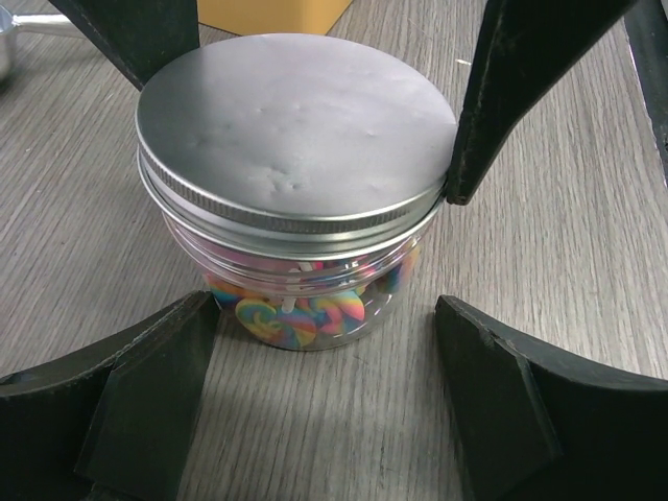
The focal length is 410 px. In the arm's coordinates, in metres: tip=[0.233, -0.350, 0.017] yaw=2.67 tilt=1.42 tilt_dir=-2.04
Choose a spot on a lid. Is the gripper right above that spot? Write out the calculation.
Lid: pixel (288, 145)
Where the gripper would land: (325, 302)
Error right in the image ≈ -0.007 m
Error up in the image ≈ 0.009 m
Image right, in the arm's axes = (cos(yaw), sin(yaw)) = (cos(2.67), sin(2.67)) = (-0.891, 0.454)
Image up, in the arm's axes = (-sin(yaw), cos(yaw)) = (-0.454, -0.891)
Move = error right × image right + error up × image up = -0.007 × (-0.891, 0.454) + 0.009 × (-0.454, -0.891) = (0.002, -0.011) m
Goal = tip + move = (0.233, -0.350) + (0.002, -0.011) = (0.235, -0.361) m
Distance to move = √(0.002² + (-0.011)²) = 0.011 m
Lined up (within 0.02 m)? 0.011 < 0.02, so yes
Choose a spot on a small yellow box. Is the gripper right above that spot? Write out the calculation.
Small yellow box: pixel (235, 16)
Where the gripper would land: (325, 302)
Error right in the image ≈ -0.051 m
Error up in the image ≈ 0.169 m
Image right, in the arm's axes = (cos(yaw), sin(yaw)) = (cos(2.67), sin(2.67)) = (-0.891, 0.454)
Image up, in the arm's axes = (-sin(yaw), cos(yaw)) = (-0.454, -0.891)
Move = error right × image right + error up × image up = -0.051 × (-0.891, 0.454) + 0.169 × (-0.454, -0.891) = (-0.031, -0.174) m
Goal = tip + move = (0.233, -0.350) + (-0.031, -0.174) = (0.202, -0.524) m
Distance to move = √((-0.031)² + (-0.174)²) = 0.177 m
Lined up (within 0.02 m)? 0.177 ≥ 0.02, so no
